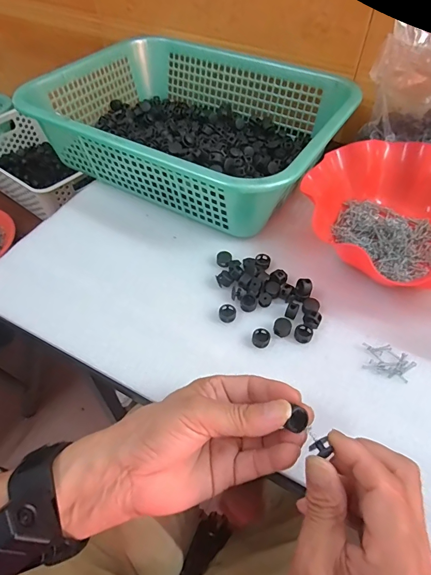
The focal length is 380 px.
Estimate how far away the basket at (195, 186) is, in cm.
51.7
